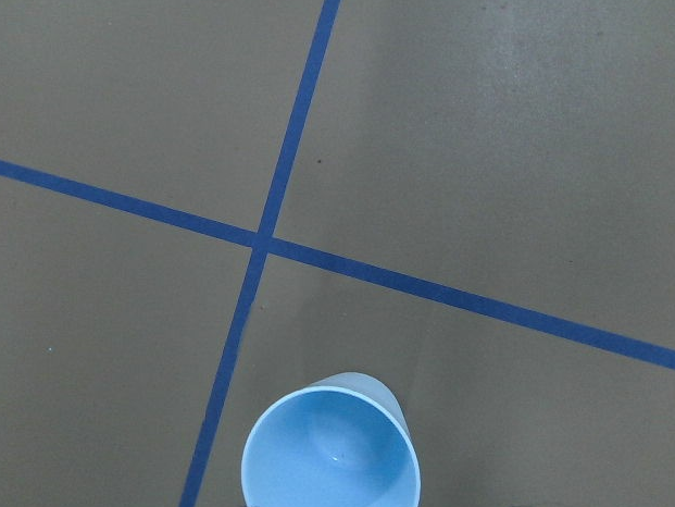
The depth of the surface at column 233, row 321 is 30.7 cm.
The distance from the camera to the surface at column 488, row 175 is 28.4 cm.
The surface at column 670, row 114 has a depth from the camera of 27.0 cm.
Comparing the surface at column 616, row 489 and the surface at column 176, row 413, the more distant object is the surface at column 176, row 413.
The camera sees the surface at column 401, row 246 at a depth of 29.1 cm.
